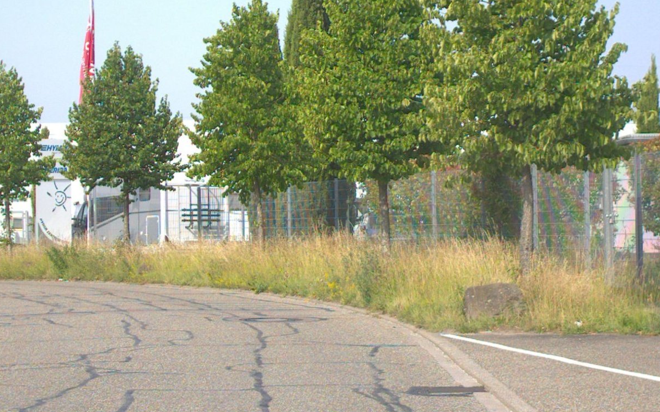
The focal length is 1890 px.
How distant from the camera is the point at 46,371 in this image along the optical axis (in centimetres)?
1744

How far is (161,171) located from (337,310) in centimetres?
1831

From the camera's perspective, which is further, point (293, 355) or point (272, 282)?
point (272, 282)

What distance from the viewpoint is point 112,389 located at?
51.0 ft

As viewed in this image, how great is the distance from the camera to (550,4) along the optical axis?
2232 centimetres

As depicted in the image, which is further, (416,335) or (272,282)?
(272,282)

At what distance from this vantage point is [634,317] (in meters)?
20.9

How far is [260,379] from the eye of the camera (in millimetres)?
16558

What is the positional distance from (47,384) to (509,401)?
4.06m

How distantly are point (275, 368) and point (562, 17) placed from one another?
691 cm

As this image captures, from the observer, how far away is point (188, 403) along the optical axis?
1450cm

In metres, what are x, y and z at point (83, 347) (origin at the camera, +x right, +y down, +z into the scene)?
(-2.66, 1.52, 20.33)

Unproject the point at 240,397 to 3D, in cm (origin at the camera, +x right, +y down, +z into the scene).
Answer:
(-71, 151, 1493)

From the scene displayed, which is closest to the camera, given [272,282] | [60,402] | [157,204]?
[60,402]

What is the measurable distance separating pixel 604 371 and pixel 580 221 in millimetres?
14279

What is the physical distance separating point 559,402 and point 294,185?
77.9 feet

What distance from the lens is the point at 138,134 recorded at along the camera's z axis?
4469cm

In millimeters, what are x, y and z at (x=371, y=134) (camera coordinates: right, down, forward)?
(657, -1116, 29592)

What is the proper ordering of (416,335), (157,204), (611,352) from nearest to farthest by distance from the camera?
(611,352) < (416,335) < (157,204)

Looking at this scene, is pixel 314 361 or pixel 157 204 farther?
pixel 157 204

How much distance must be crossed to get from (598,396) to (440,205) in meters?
24.7

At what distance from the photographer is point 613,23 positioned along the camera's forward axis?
22778mm

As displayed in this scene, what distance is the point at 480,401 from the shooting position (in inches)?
585
